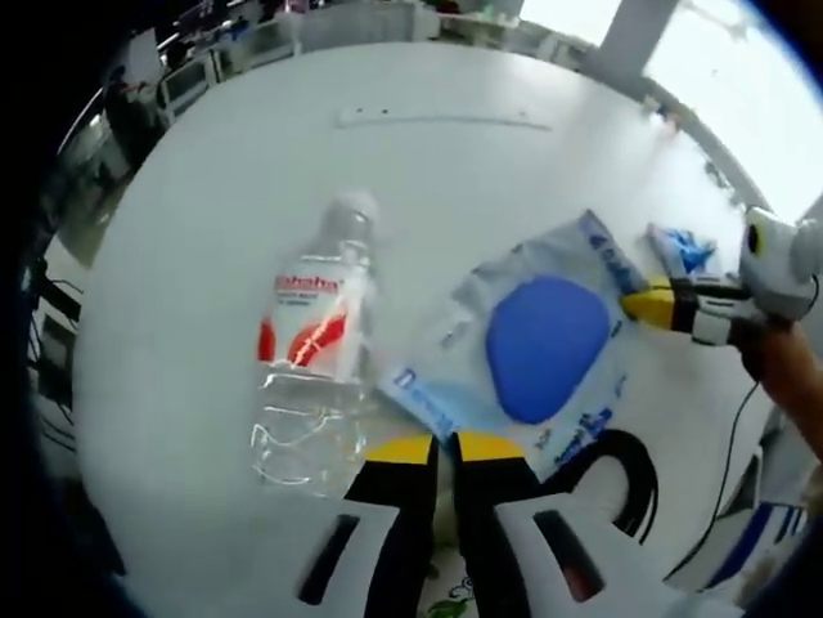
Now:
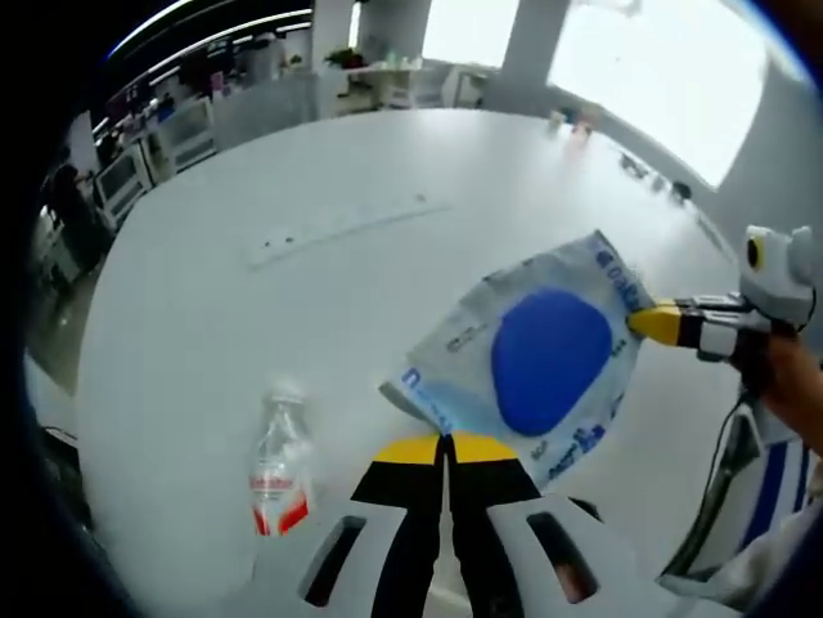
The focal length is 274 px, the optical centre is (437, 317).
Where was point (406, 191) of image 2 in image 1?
[506, 106]
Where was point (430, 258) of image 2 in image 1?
[526, 157]
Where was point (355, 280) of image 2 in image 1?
[450, 152]
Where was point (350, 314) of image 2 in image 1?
[440, 175]
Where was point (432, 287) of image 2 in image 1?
[527, 179]
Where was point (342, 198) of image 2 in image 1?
[442, 95]
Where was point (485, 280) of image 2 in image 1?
moved
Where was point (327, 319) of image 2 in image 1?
[414, 174]
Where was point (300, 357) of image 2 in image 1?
[376, 199]
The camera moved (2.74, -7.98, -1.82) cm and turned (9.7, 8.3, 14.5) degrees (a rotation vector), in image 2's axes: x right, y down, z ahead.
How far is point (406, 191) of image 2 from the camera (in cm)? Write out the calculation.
Match in image 1: (506, 106)
Lens distortion: too large to triangulate
Depth ≈ 39.4 cm
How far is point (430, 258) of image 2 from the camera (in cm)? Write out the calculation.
Match in image 1: (526, 157)
Lens distortion: too large to triangulate
Depth ≈ 31.5 cm
